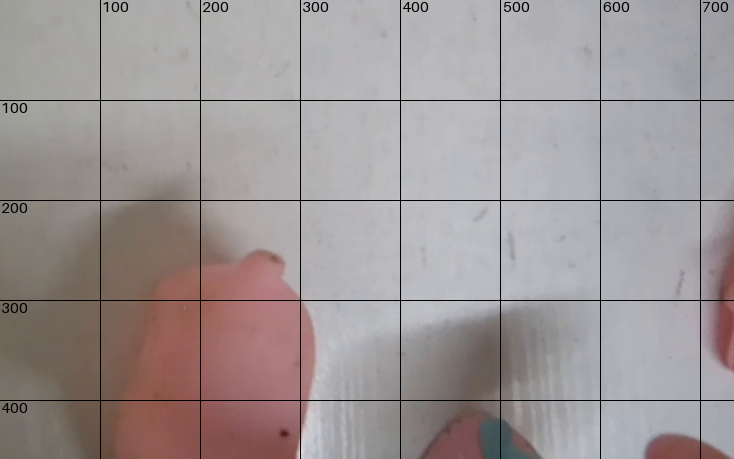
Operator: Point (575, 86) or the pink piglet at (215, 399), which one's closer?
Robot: the pink piglet at (215, 399)
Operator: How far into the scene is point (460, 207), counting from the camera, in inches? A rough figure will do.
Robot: 6 inches
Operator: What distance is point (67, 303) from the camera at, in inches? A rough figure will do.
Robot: 4 inches
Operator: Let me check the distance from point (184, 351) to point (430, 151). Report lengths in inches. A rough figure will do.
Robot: 3 inches
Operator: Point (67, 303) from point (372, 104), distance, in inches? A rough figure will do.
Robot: 3 inches
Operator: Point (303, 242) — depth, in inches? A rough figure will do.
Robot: 5 inches
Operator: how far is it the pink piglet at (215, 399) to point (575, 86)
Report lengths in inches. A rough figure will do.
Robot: 5 inches
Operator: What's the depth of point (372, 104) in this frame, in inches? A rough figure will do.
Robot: 5 inches
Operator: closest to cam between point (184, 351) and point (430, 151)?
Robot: point (184, 351)
